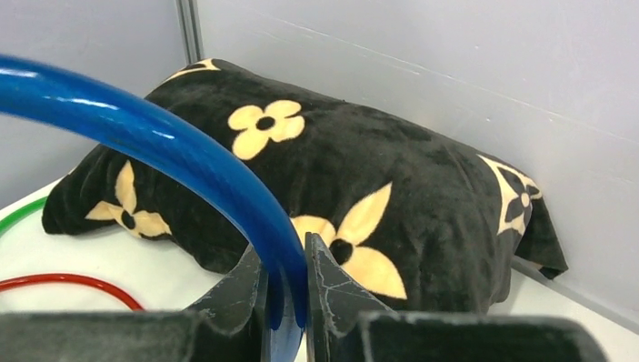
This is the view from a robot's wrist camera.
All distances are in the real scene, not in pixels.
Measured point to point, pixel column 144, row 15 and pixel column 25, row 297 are fifty-three centimetres apart.
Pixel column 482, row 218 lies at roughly forty-six centimetres from the camera.
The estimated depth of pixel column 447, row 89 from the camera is fifty-eight centimetres.
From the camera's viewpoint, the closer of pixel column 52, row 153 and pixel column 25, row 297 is pixel column 25, row 297.
